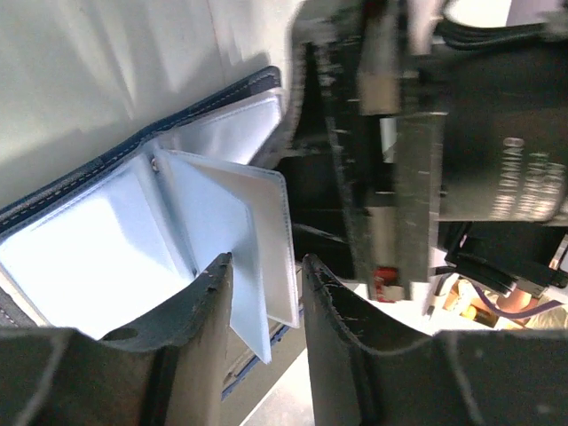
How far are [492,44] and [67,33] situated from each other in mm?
128

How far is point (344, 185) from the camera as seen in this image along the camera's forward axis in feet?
0.383

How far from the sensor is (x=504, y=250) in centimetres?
30.5

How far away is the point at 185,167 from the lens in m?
0.143

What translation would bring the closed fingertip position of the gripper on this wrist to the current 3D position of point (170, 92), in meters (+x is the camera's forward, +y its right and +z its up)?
(0.008, -0.041, 0.069)

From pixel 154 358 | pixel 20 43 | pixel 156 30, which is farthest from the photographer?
pixel 156 30

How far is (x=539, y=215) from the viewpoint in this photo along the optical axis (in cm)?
11.0

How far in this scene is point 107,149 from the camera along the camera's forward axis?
5.74 inches

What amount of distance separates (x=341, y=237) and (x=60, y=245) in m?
0.107

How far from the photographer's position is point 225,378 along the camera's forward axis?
27.7 centimetres

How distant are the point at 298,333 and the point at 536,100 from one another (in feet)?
0.917

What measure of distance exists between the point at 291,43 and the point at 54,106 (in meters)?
0.086

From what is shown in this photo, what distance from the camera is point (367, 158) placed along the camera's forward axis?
0.110 m

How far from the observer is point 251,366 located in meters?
0.297

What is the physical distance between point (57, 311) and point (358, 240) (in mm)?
124

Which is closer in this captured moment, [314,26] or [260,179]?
[314,26]

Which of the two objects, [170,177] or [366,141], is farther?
[170,177]

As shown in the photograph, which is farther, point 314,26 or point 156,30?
point 156,30

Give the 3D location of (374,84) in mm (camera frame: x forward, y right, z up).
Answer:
(80, 19, 27)

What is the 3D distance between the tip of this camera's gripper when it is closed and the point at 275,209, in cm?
3.0

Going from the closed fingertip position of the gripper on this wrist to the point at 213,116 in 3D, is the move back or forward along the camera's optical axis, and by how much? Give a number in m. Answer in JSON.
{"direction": "forward", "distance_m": 0.022}

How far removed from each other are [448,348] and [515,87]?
8.9 cm

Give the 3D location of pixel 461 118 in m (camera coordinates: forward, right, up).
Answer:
(0.101, 0.047, 0.025)

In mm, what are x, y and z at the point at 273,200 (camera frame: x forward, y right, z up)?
(126, -4, 4)

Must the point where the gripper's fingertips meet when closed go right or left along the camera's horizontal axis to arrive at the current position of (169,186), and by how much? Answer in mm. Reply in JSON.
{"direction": "left", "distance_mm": 42}

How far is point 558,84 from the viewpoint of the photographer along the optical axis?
96mm

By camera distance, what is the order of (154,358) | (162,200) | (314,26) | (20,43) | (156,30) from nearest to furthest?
(154,358) → (314,26) → (20,43) → (156,30) → (162,200)
